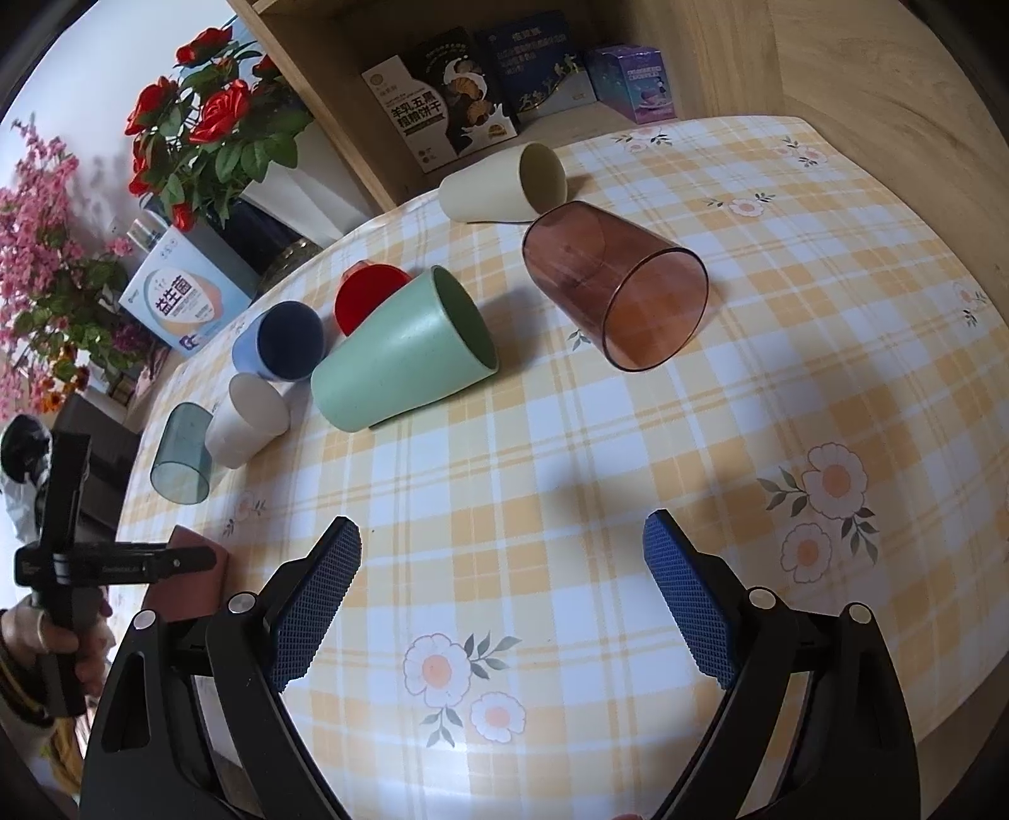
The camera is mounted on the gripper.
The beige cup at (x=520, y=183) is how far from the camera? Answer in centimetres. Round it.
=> 26 centimetres
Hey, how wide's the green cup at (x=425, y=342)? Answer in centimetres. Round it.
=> 6 centimetres
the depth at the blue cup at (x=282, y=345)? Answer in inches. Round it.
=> 12 inches
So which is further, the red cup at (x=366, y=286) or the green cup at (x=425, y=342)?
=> The red cup
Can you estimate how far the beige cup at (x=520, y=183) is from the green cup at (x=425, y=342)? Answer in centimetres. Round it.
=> 16 centimetres
